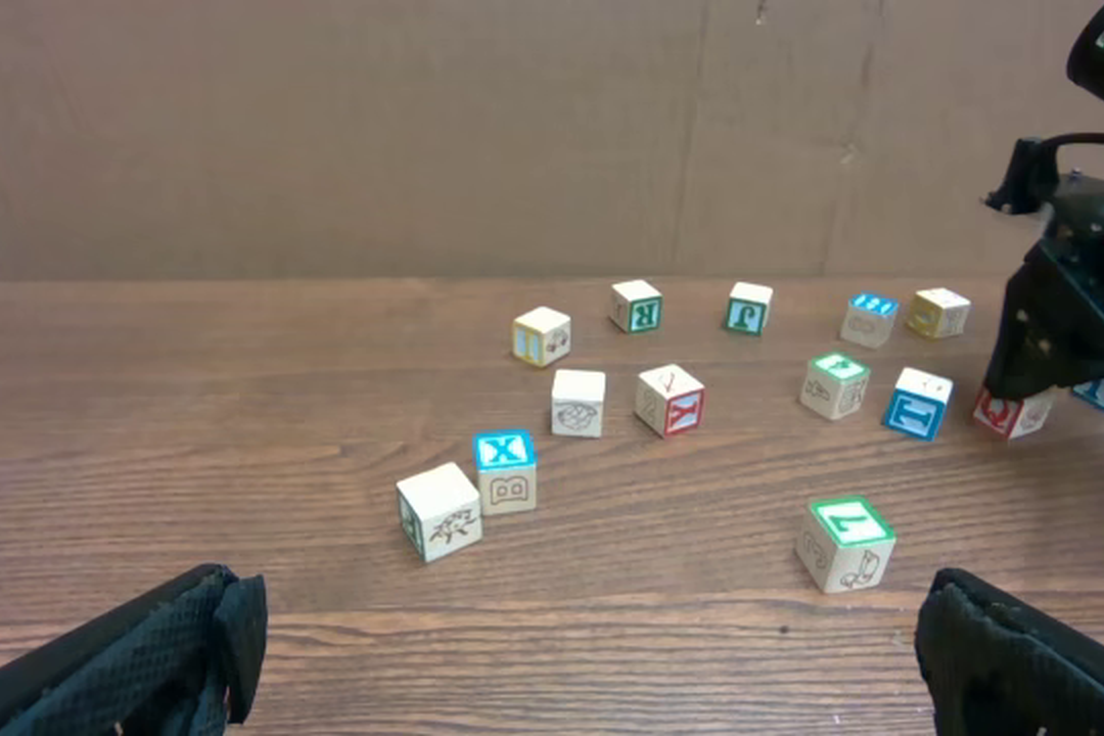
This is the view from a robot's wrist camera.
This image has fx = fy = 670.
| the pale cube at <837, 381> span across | 3.7 centimeters. |
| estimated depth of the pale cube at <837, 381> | 41.7 centimeters. |
